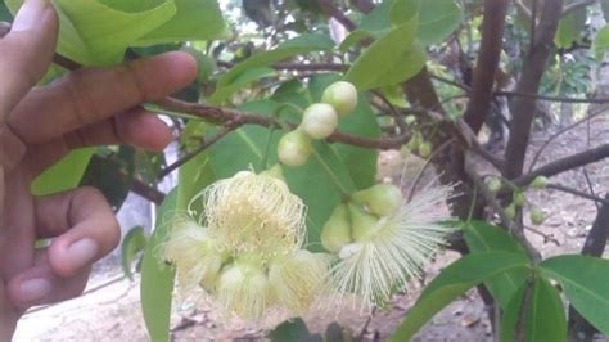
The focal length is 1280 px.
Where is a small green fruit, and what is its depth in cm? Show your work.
Position in the image: (380, 198)
Opposite edges: (351, 197), (402, 199)
Size in the image = √((402 − 351)² + (199 − 197)²) = 51 px
Real size ≈ 1.9 cm
Distance from the camera = focal length × real size / size in the image = 1280 × 1.9 / 51 = 47.7 cm
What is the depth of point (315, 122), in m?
0.43
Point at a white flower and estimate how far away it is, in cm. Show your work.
Position in the image: (393, 248)
Opposite edges: (339, 293), (451, 189)
Size in the image = √((451 − 339)² + (293 − 189)²) = 153 px
Real size ≈ 5.7 cm
Distance from the camera = focal length × real size / size in the image = 1280 × 5.7 / 153 = 47.7 cm
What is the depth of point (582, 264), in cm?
51.0
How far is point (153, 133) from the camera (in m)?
0.47
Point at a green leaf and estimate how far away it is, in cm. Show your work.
Position in the image: (317, 165)
Opposite edges: (226, 136), (374, 171)
Size in the image = √((374 − 226)² + (171 − 136)²) = 152 px
Real size ≈ 5.9 cm
Distance from the camera = focal length × real size / size in the image = 1280 × 5.9 / 152 = 49.7 cm
